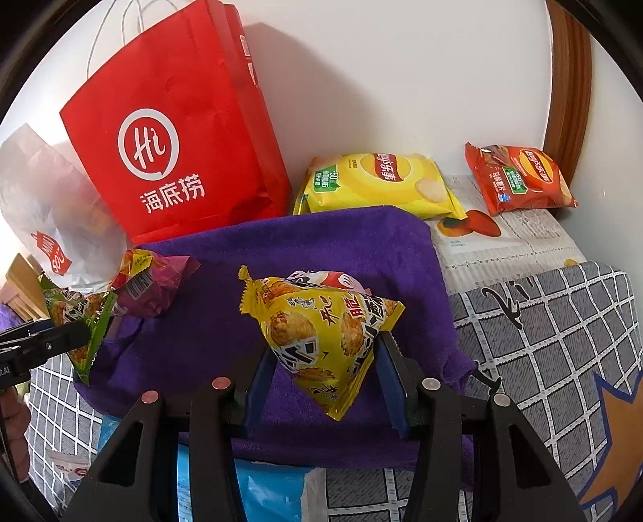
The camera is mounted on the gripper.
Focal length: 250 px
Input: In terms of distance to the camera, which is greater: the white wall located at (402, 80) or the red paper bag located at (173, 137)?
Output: The white wall.
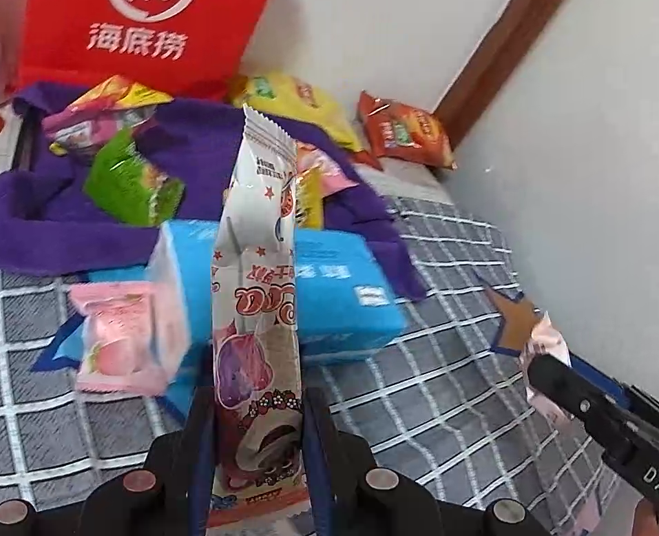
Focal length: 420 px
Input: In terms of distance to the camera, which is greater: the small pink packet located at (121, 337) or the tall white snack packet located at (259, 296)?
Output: The small pink packet.
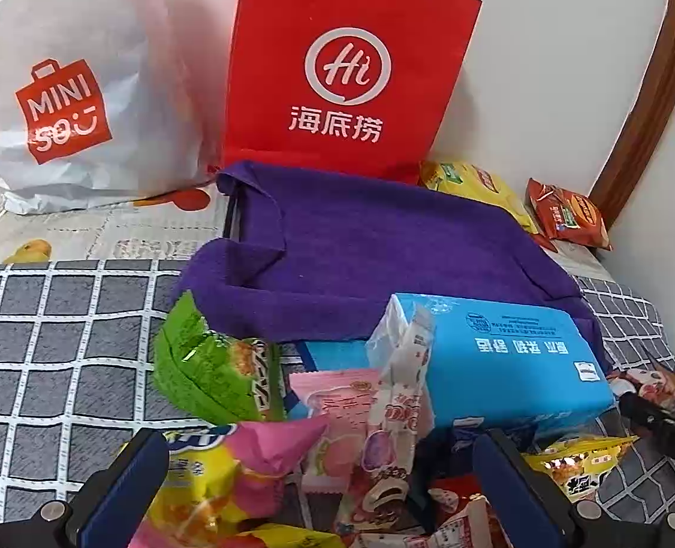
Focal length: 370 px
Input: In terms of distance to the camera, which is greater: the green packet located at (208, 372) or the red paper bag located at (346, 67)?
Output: The red paper bag.
